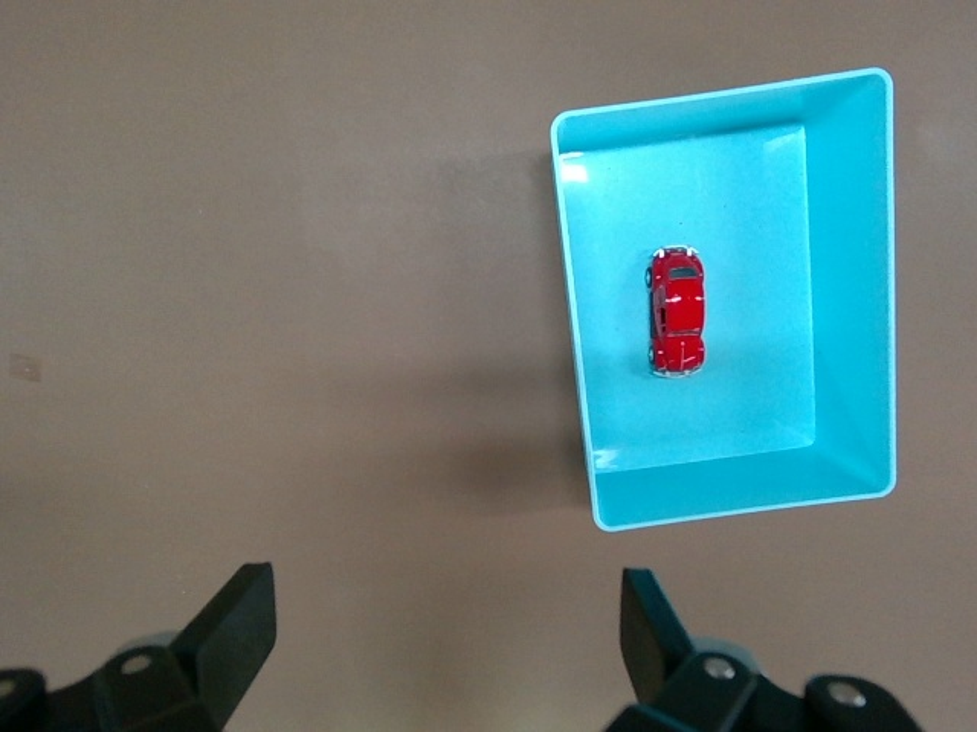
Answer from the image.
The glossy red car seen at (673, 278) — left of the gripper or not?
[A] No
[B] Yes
[A]
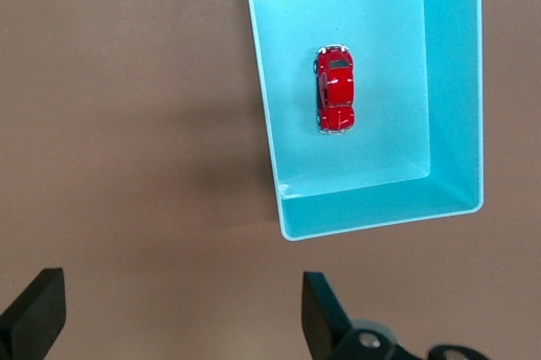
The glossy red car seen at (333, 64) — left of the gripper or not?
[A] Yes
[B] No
[B]
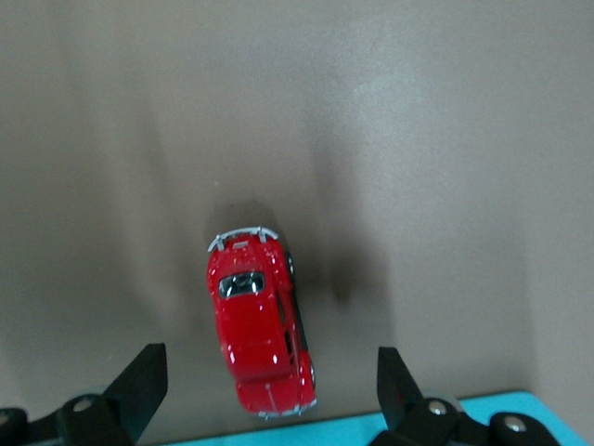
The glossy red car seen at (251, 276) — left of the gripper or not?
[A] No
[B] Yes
[B]
